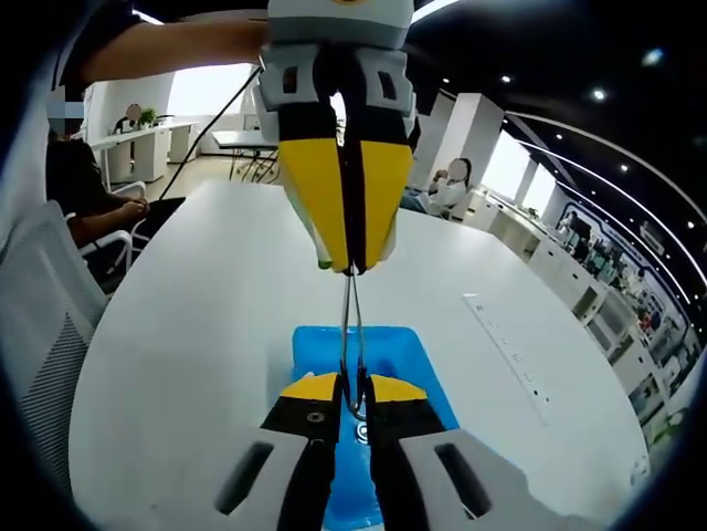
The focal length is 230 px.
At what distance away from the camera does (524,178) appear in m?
4.295

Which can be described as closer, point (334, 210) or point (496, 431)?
point (334, 210)

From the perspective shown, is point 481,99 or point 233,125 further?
point 233,125

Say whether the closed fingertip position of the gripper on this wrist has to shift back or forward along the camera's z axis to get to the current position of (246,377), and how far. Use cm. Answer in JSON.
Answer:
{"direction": "forward", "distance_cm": 5.9}

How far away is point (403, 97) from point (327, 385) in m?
0.135

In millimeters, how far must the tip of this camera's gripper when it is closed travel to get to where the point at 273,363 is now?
122

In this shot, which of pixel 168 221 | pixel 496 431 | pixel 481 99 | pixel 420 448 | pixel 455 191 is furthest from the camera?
pixel 481 99

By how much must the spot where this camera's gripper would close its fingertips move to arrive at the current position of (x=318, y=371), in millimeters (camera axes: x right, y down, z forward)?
(-41, 39, 92)

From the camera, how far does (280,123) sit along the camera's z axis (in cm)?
7.2

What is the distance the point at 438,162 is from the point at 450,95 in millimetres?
1485

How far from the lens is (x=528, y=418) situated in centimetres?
20.6

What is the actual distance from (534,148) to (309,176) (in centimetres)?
641.9

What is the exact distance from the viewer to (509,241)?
2.686m

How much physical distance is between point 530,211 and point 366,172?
5851 mm

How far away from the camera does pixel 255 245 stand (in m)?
0.360

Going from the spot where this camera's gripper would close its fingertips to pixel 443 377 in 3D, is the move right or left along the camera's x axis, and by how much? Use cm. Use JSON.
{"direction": "right", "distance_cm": 10.3}

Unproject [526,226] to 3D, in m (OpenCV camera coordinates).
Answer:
(2.105, -0.543, 2.284)

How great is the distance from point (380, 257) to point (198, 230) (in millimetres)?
395

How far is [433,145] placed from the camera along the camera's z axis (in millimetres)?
3813

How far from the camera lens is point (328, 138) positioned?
7.3 cm

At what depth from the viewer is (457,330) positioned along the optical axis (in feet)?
1.080

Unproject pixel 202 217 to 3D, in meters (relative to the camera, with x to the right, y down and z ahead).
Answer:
(-0.300, -0.104, 0.381)

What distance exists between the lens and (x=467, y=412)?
8.31 inches

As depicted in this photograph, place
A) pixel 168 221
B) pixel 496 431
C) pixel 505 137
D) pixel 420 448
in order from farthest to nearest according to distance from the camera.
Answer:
1. pixel 505 137
2. pixel 168 221
3. pixel 496 431
4. pixel 420 448

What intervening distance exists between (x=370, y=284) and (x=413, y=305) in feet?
0.246

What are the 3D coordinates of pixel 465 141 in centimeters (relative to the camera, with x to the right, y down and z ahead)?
(184.6, -216.7, 317.3)

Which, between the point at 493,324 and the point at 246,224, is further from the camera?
the point at 246,224
